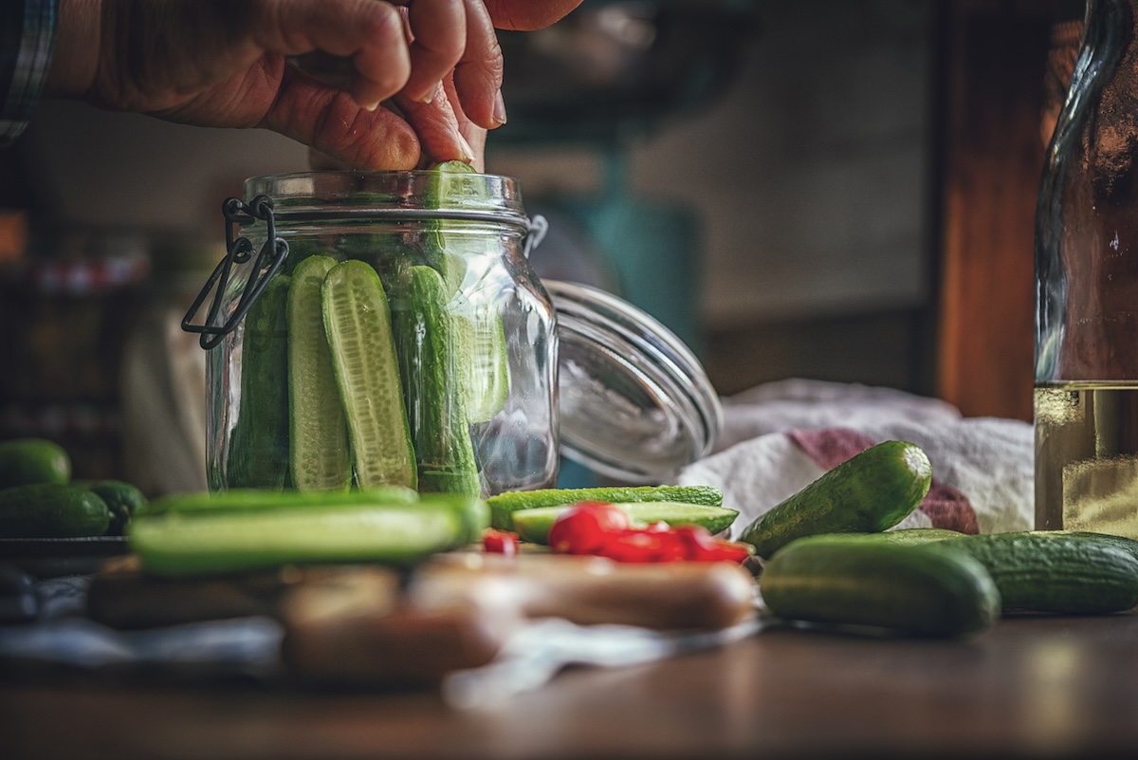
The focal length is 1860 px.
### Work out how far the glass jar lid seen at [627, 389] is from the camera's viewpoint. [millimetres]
Around 703 millimetres.

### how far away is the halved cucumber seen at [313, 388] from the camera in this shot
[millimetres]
About 572 millimetres from the camera.

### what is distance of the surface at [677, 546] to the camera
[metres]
Its depth is about 0.517 metres.

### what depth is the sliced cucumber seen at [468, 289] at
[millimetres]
Estimated at 594 millimetres.

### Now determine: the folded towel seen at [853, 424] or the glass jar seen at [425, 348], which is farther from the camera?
The folded towel is more distant.

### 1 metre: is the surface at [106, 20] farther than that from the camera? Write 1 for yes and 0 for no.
0

